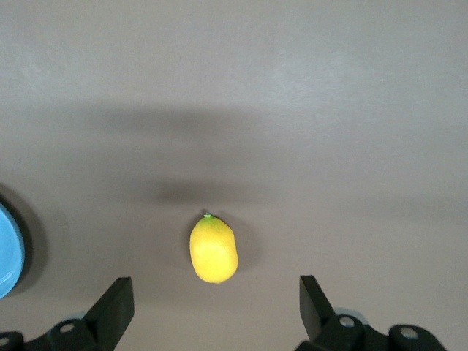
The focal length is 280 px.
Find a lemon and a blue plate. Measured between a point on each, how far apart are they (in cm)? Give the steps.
Lemon: pixel (213, 252), depth: about 33.7 cm
Blue plate: pixel (12, 244), depth: about 39.2 cm
Offset across the image: about 28.7 cm
Depth offset = 39.2 - 33.7 = 5.5 cm
Total distance = sqrt(offset across the image^2 + depth offset^2) = sqrt(28.7^2 + 5.5^2) = 29.2 cm
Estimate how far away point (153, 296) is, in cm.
42.3
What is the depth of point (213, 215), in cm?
38.7
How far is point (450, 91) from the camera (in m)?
0.335
